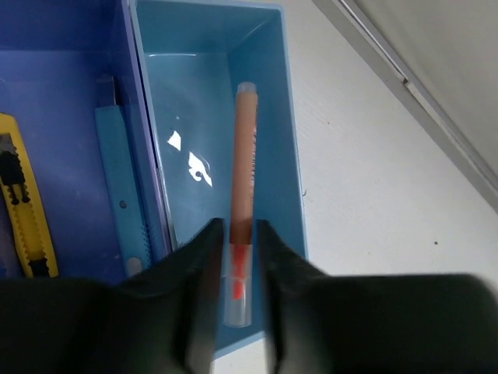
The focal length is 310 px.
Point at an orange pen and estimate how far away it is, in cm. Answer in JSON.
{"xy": [246, 157], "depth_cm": 15.0}
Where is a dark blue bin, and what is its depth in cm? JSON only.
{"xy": [62, 79], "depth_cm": 16.6}
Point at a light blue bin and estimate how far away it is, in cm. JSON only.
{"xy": [264, 79], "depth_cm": 17.4}
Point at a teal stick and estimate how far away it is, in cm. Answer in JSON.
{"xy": [120, 195], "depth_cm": 18.0}
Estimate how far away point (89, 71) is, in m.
0.171
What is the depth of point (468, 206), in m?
0.371
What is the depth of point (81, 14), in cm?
12.5
